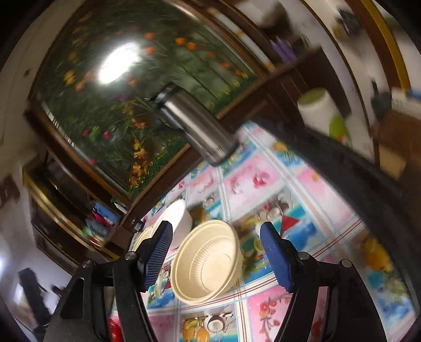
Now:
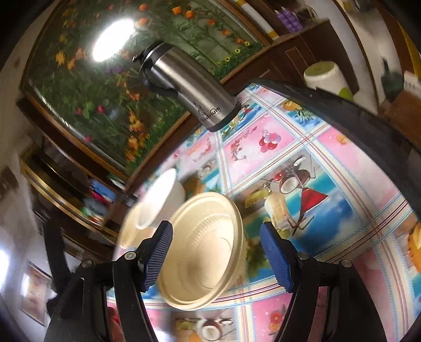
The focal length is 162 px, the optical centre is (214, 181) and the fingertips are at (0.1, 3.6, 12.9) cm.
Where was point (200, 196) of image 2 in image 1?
[206, 222]
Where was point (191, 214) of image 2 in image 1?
[198, 237]
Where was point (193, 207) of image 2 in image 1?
[200, 231]
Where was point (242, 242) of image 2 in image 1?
[238, 255]
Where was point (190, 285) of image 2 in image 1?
[199, 290]
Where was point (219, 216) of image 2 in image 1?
[221, 237]
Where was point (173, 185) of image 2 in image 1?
[183, 213]
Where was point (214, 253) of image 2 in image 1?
[217, 265]
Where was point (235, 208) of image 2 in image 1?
[234, 230]
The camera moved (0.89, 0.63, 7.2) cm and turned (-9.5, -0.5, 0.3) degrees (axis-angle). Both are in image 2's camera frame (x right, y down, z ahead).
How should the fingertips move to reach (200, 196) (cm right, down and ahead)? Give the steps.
Same point in image 1: (206, 222)
Lens distortion: small
Without the rotation = (206, 222) rotated by (9.5, 0.5, -0.3) degrees = (208, 194)
Disparity in x = 208 - 200 = 8 px, too small to triangulate
Depth by eye ~ 20.8 cm
Right of the camera = (x - centre x) * depth / focal length = (200 - 214) * 20.8 / 162 = -1.8 cm
Down from the camera = (y - centre y) * depth / focal length = (196 - 181) * 20.8 / 162 = 1.9 cm
From the fingertips = (right, down, depth) - fingertips = (-1.8, 1.9, 20.8) - (0.1, 3.6, 12.9) = (-1.9, -1.7, 7.9) cm
Is that point where the fingertips would close? no
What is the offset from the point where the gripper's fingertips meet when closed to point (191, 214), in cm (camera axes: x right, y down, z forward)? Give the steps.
Same point in image 1: (198, 237)
Lens distortion: small
Without the rotation = (198, 237) rotated by (9.5, 0.5, -0.3) degrees = (200, 208)
Disparity in x = 200 - 191 = 9 px, too small to triangulate
Depth by eye ~ 22.3 cm
Right of the camera ~ -3.3 cm
Down from the camera ~ 4.7 cm
From the fingertips = (right, down, depth) - fingertips = (-3.3, 4.7, 22.3) - (0.1, 3.6, 12.9) = (-3.4, 1.1, 9.4) cm
Is that point where the fingertips would close? no
